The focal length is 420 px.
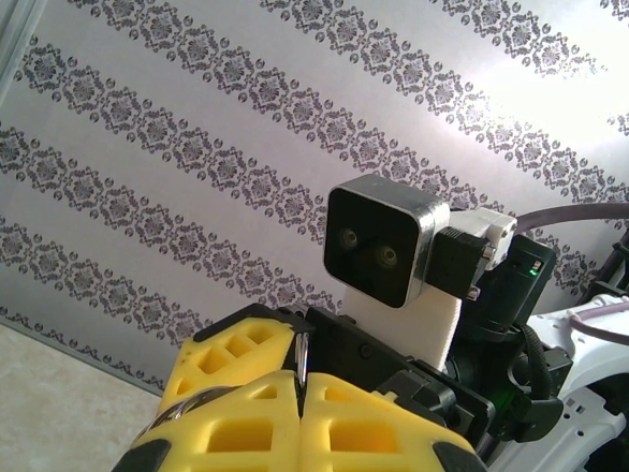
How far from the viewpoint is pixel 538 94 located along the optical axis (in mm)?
685

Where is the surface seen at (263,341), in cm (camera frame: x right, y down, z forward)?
(-2.0, 4.1, 16.3)

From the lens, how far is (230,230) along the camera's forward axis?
67.0cm

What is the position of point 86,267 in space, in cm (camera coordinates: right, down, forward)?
(-36.4, 5.1, 65.6)

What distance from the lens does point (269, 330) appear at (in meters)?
0.17

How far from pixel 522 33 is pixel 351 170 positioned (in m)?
0.34

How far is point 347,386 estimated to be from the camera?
0.273 feet

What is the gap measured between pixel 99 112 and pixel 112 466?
0.48 meters

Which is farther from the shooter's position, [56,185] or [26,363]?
[56,185]

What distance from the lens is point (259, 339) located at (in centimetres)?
16.5

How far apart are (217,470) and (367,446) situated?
0.03 m

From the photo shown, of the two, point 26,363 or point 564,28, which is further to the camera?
point 564,28

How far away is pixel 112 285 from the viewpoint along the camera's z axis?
0.67 m

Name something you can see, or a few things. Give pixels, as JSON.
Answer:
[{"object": "thin metal ring", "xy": [303, 358]}]

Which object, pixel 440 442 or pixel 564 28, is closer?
pixel 440 442

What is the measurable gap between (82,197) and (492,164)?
653 millimetres

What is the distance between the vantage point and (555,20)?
2.189ft

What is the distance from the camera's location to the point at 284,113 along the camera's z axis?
647mm
